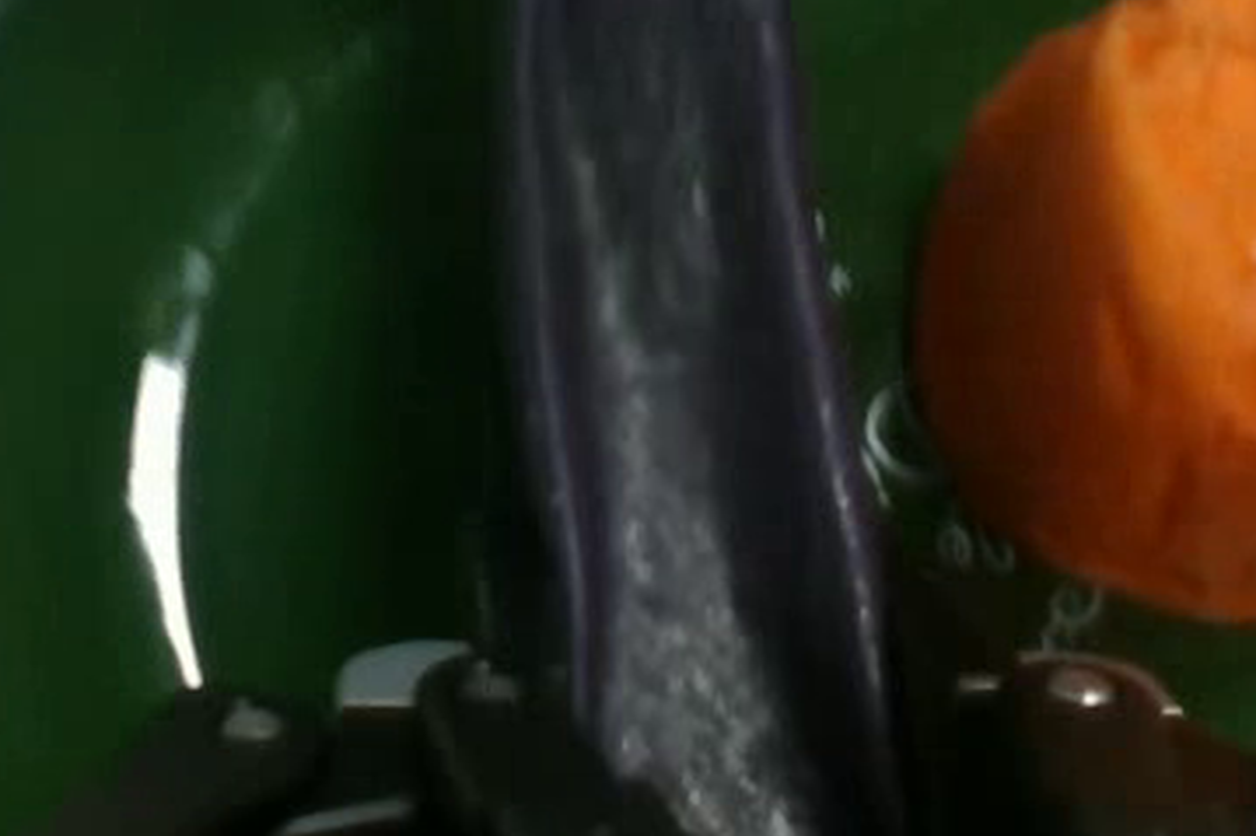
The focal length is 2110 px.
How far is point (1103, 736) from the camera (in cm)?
12.6
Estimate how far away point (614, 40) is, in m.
0.18
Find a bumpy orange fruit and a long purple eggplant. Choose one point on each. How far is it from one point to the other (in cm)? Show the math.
Bumpy orange fruit: pixel (1201, 316), depth ≈ 18.7 cm
Long purple eggplant: pixel (676, 211), depth ≈ 17.5 cm
Difference across the image ≈ 4.9 cm
Depth difference = 18.7 − 17.5 = 1.2 cm
Distance = √(difference across the image² + depth difference²) = √(4.9² + 1.2²) = 5.0 cm
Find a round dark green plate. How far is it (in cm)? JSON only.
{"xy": [103, 459], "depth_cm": 23.3}
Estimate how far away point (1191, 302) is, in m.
0.19
